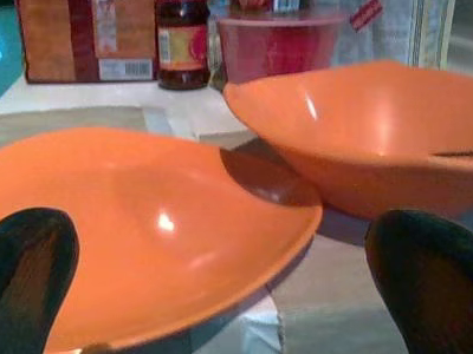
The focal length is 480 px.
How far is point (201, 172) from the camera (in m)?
0.312
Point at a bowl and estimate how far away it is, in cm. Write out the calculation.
Position in the image: (261, 45)
Opposite edges: (223, 50), (337, 30)
Span in pixels = sqrt((337 - 223)^2 + (50 - 30)^2) = 116 px
True span: about 11.1 cm
Distance = focal length * true span / span in pixels = 480 * 11.1 / 116 = 45.9 cm
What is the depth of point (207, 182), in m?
0.300
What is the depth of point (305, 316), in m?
0.207
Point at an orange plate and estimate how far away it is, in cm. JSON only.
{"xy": [188, 225], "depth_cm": 25.8}
